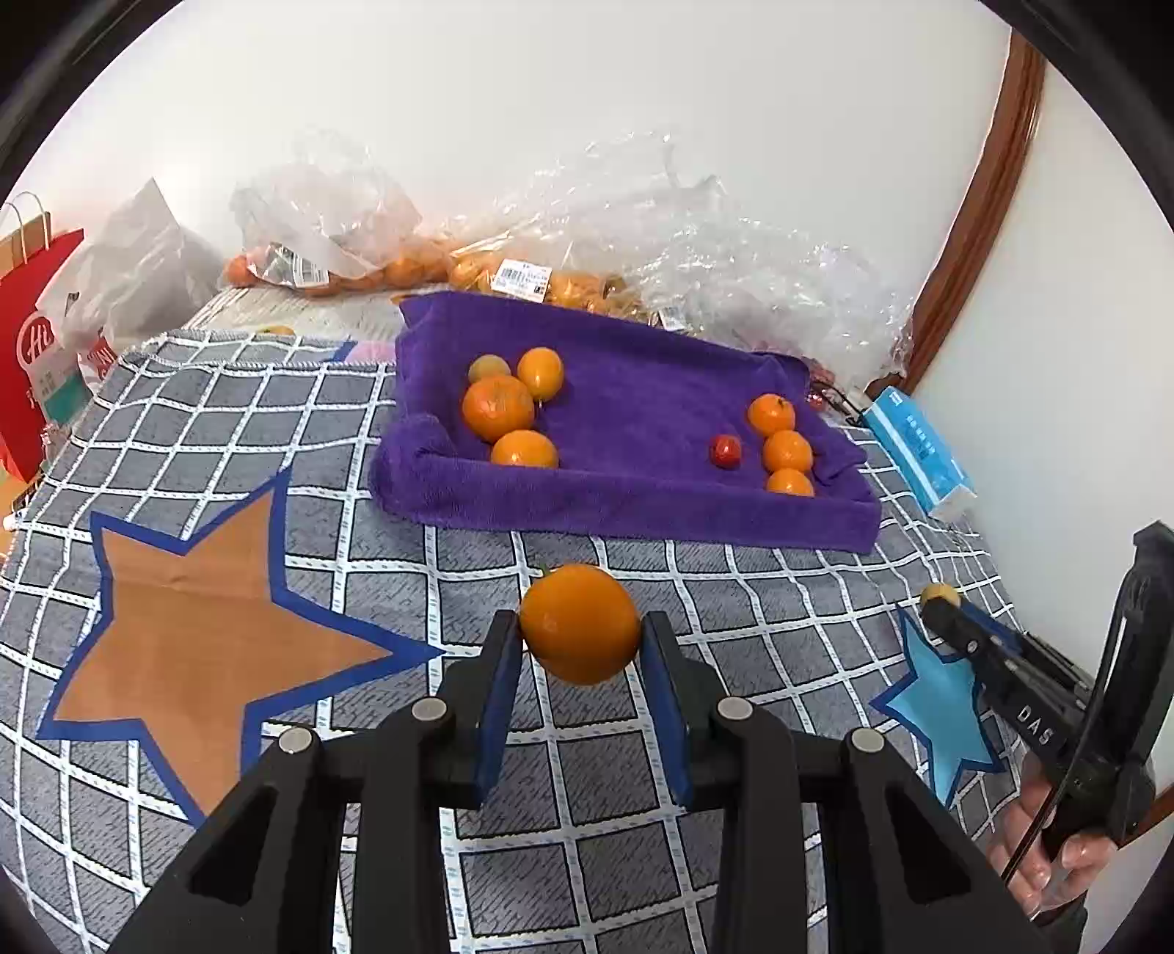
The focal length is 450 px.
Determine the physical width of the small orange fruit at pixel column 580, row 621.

about 30 millimetres

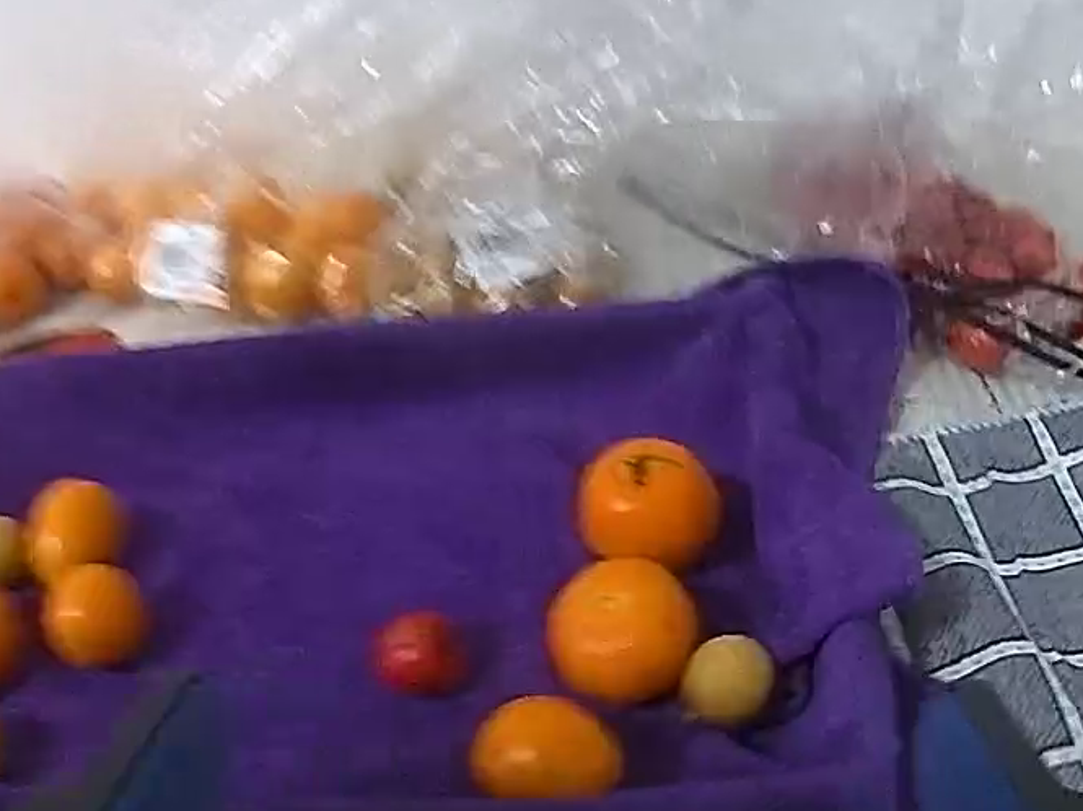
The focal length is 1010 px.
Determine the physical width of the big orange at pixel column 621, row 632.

about 42 millimetres

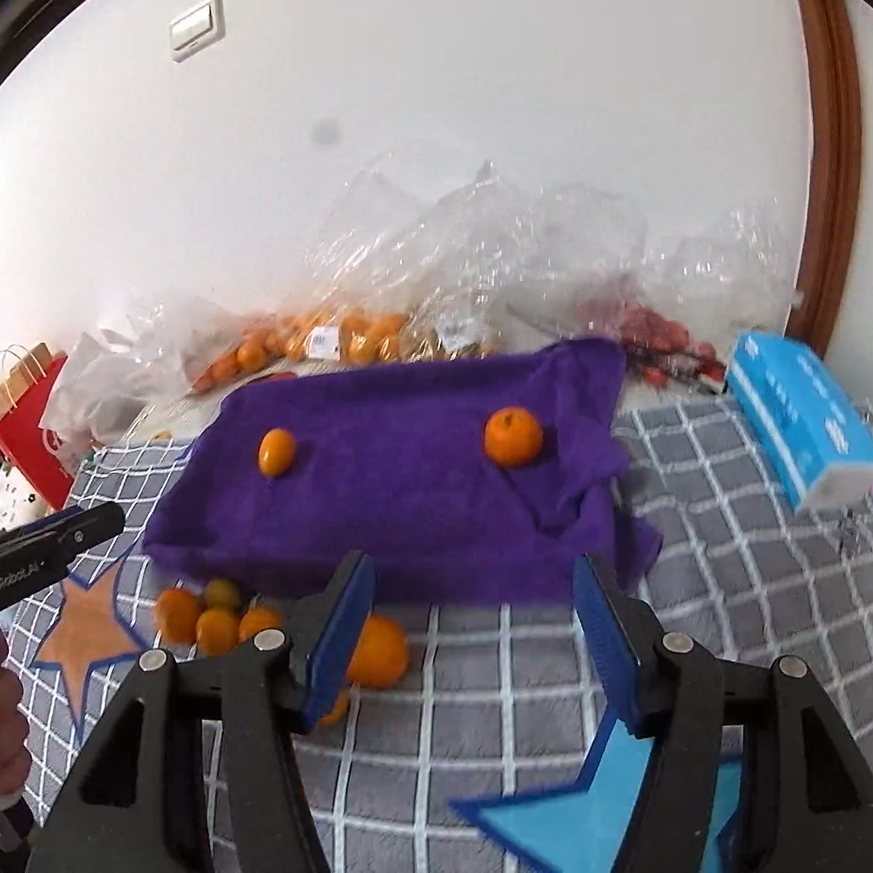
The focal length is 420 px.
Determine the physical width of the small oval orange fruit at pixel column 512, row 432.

about 42 millimetres

